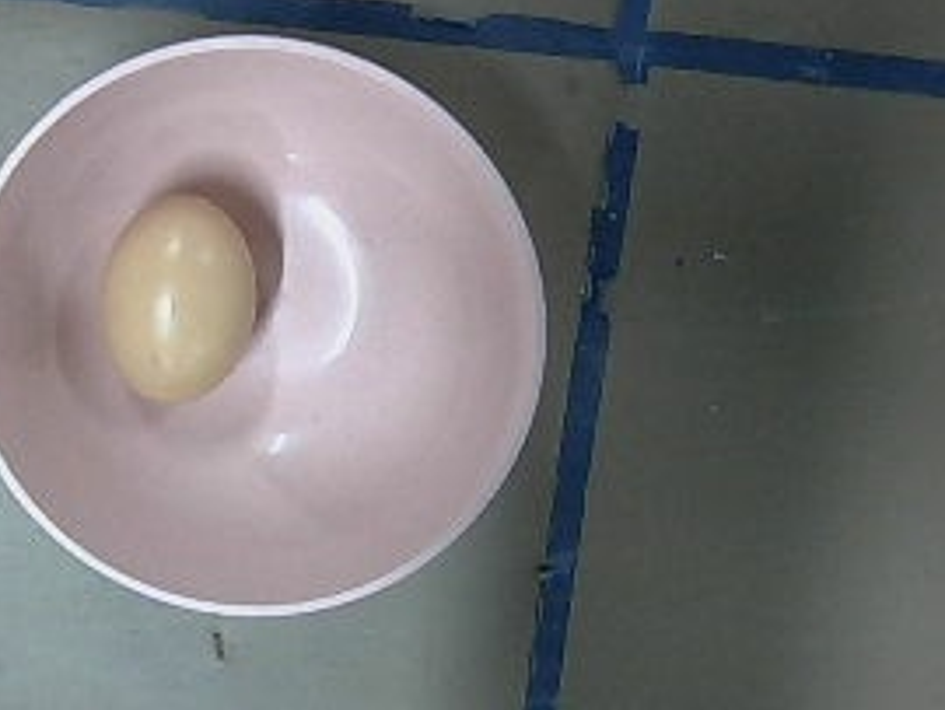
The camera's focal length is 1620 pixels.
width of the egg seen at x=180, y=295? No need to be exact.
4 cm
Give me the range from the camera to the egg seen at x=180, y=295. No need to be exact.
44 cm
